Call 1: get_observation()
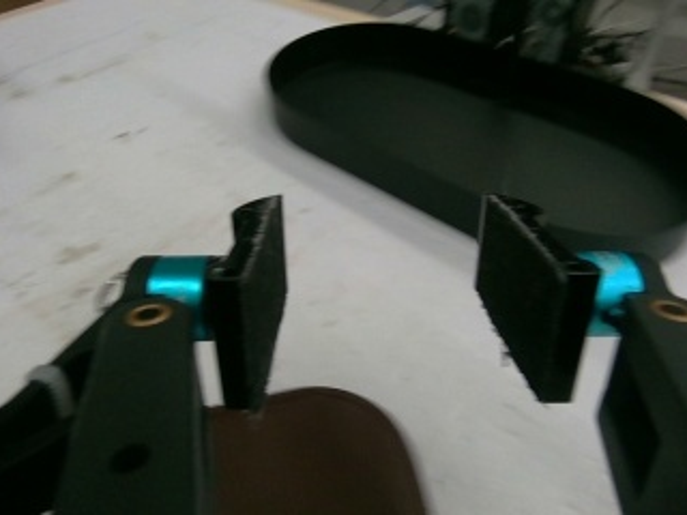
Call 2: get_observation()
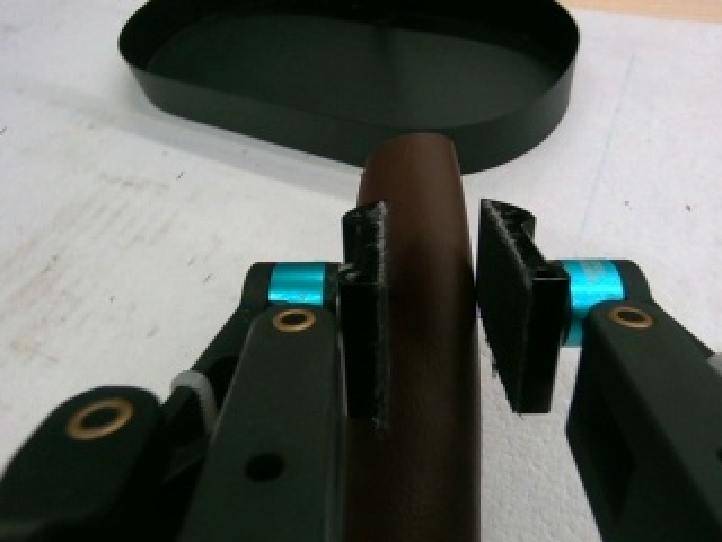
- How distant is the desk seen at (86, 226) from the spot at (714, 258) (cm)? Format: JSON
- {"answer_cm": 29}
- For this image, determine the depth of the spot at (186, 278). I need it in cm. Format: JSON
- {"answer_cm": 23}
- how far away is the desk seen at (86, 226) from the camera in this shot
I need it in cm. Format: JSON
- {"answer_cm": 26}
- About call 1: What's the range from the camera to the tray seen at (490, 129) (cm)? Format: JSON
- {"answer_cm": 32}
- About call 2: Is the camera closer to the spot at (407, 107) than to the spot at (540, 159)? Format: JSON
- {"answer": false}
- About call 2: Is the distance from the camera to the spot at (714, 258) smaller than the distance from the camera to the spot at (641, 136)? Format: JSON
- {"answer": true}
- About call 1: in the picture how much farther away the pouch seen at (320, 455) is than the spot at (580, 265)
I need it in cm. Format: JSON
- {"answer_cm": 9}
